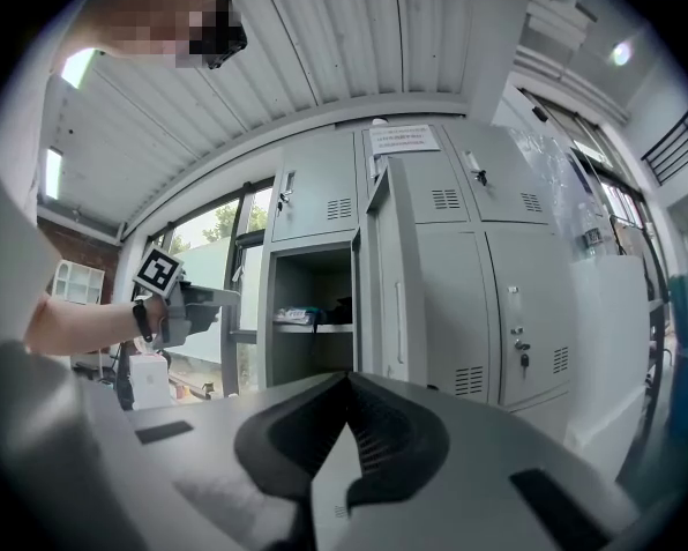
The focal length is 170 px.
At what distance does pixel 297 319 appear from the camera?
0.46 meters

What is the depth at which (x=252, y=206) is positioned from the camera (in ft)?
5.23

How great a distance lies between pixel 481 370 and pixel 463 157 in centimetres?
58.9

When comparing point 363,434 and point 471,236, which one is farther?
point 471,236

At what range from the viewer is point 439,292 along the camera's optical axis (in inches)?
13.84

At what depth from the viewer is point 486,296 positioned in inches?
12.67

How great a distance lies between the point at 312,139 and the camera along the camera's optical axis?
0.57 meters

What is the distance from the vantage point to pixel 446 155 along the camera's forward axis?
16.91 inches

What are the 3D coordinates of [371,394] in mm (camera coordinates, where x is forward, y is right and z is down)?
(78, 14, 61)

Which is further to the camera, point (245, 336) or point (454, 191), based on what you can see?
point (245, 336)

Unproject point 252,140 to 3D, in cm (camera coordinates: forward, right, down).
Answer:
(124.3, -81.9, -120.2)

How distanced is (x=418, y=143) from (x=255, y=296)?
140.7 cm

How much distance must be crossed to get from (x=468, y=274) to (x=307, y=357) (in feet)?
1.98

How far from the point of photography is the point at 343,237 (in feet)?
1.45

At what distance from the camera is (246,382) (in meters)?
1.22

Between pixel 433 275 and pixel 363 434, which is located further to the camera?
pixel 433 275

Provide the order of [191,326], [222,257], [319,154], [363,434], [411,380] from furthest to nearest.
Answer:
[222,257], [319,154], [191,326], [411,380], [363,434]

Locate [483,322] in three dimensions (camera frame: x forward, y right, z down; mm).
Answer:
(311, 304, 102)

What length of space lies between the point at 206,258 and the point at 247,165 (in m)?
1.03

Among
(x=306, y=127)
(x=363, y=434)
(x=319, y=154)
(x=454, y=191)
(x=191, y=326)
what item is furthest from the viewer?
(x=306, y=127)

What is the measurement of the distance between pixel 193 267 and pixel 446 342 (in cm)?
232.4

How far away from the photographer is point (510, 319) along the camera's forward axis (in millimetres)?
293

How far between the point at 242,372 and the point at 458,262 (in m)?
1.65
